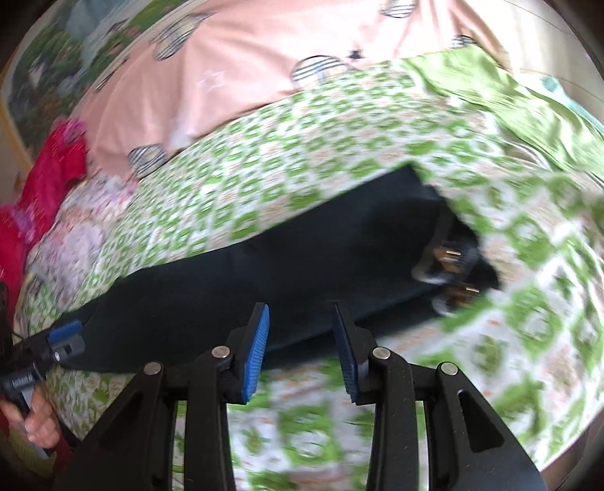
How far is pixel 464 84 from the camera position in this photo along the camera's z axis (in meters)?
0.331

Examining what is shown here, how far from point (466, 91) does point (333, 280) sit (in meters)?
0.525

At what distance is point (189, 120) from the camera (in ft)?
1.605

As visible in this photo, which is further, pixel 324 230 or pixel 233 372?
pixel 324 230

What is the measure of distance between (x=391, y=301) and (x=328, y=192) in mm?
165

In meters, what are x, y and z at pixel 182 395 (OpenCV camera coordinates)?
(-0.041, 0.052, 0.062)

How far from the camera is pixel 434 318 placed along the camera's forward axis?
0.414 feet

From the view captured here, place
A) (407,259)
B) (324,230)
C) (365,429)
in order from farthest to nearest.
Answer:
(324,230) > (407,259) > (365,429)

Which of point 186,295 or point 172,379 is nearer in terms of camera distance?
point 172,379

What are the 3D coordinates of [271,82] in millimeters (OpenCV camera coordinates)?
(-68, -414, 469)

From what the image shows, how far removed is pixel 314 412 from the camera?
0.123m

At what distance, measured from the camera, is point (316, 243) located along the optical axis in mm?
191

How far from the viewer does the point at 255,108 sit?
50.5cm

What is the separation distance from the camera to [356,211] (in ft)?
0.613

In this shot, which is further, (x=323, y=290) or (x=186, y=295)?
(x=186, y=295)

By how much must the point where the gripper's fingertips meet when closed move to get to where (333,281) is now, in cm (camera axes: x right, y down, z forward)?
(2.4, -1.2, 3.7)

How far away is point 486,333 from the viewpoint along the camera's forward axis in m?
0.103

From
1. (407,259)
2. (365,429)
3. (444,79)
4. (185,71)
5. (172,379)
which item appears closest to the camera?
(172,379)

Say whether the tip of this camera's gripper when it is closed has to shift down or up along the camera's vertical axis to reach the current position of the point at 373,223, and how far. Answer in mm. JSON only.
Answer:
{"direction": "up", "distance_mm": 56}

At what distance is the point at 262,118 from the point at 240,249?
0.393 meters

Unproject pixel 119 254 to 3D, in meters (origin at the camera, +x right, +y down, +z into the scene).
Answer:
(-0.403, 0.014, 0.408)

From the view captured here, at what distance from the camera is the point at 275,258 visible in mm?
203

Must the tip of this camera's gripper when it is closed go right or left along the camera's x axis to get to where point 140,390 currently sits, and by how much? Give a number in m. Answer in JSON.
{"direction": "left", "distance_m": 0.053}

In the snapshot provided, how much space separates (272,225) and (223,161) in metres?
0.270

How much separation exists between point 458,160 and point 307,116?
0.337m

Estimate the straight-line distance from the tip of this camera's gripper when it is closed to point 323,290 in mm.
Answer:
41

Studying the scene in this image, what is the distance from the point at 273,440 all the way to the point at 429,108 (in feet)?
1.598
